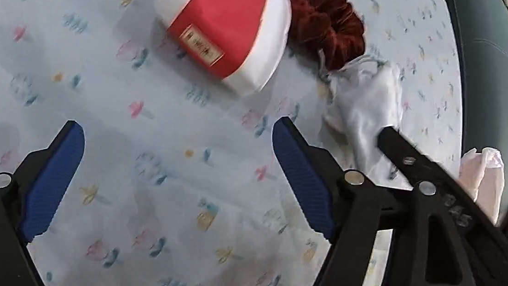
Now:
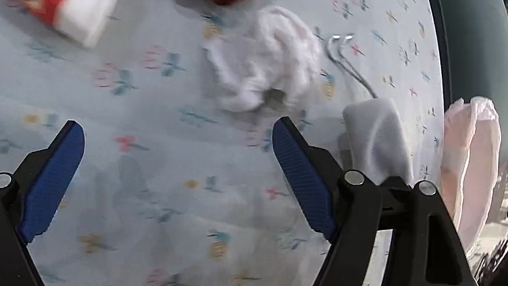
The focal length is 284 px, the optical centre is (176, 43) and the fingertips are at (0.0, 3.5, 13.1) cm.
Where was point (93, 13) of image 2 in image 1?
[263, 73]
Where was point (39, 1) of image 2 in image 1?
[218, 57]
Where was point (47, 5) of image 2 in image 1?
[221, 60]
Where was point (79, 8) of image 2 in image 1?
[254, 68]
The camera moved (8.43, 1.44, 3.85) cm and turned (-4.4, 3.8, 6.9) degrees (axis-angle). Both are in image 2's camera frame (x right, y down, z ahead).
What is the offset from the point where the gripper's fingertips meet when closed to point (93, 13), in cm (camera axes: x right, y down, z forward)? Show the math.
In image 1: (263, 73)
Lens distortion: small
Corrected for the turn = (263, 73) rotated by (4.4, -3.8, -6.9) degrees = (244, 41)
Shift in x = 244 − 93 = 151 px
Pixels from centre = 244 − 176 = 68 px
Depth = (focal length × move right − pixels from centre × move ahead) ÷ shift = (284 × 8.43 − 68 × 3.85) ÷ 151 = (2394.12 − 261.8) ÷ 151 = 2132.32 ÷ 151 = 14.1 cm
Right of the camera ≈ -4.3 cm
Down from the camera ≈ -1.5 cm
Offset = (right, down, depth) − fingertips = (-4.3, -1.5, 14.1) − (0.0, 3.5, 13.1) = (-4.3, -5.0, 1.0) cm
Would closing now pinch that exact spot? no
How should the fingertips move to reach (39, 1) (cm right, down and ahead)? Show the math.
In image 1: (218, 57)
Lens distortion: too large to triangulate
Depth by eye ≈ 13.5 cm
Right of the camera ≈ -7.1 cm
Down from the camera ≈ -2.2 cm
Offset = (right, down, depth) − fingertips = (-7.1, -2.2, 13.5) − (0.0, 3.5, 13.1) = (-7.1, -5.7, 0.4) cm
Would closing now pinch that exact spot? no
